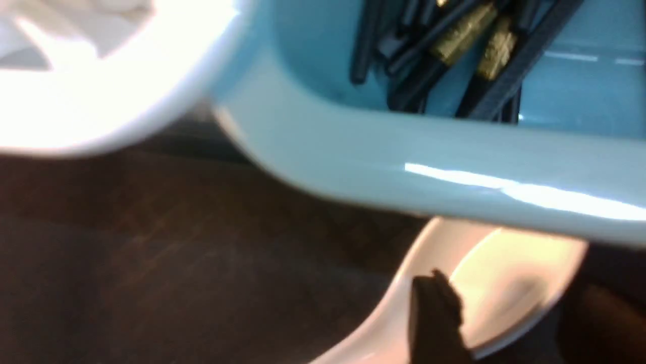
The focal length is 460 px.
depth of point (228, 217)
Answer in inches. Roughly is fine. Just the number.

7

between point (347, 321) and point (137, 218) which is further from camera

point (137, 218)

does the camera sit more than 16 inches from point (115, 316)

no

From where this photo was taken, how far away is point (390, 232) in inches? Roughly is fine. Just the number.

7

